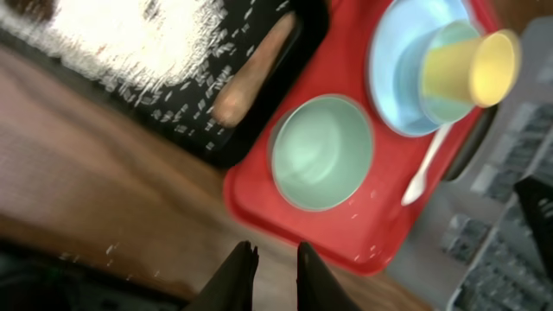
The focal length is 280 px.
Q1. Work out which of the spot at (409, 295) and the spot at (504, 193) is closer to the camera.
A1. the spot at (504, 193)

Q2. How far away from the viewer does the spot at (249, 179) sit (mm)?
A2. 305 millimetres

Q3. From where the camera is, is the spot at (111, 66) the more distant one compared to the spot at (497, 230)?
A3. no

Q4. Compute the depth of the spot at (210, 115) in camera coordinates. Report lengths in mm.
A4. 272 millimetres

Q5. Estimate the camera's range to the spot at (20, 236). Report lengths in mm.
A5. 234 millimetres

